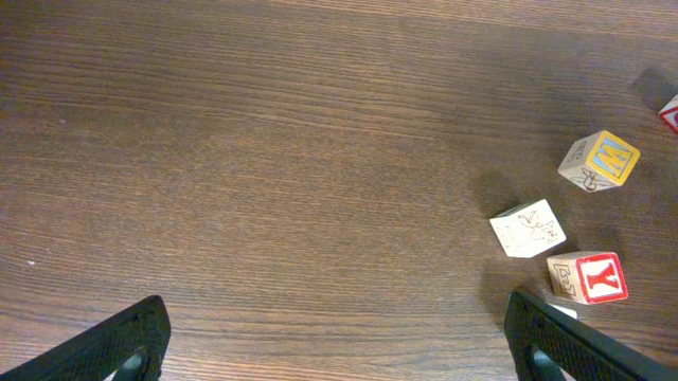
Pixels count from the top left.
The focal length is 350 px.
- whats the distance to the yellow block at pixel x=612, y=158 from the gripper fingers
Options: 24.7 cm | 12.3 cm
- 24.7 cm
